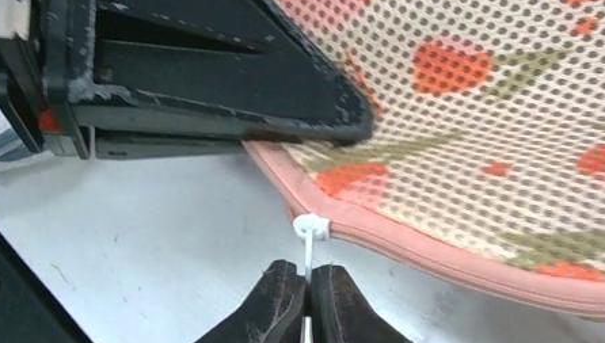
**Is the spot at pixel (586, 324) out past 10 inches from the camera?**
no

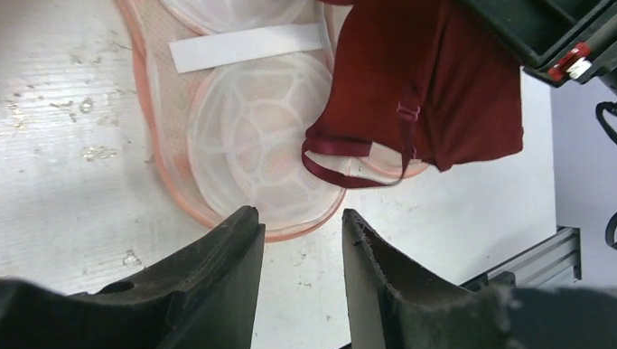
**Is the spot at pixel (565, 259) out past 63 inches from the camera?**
no

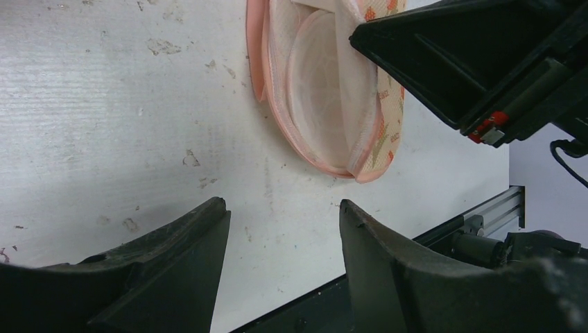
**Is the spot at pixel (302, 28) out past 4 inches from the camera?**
yes

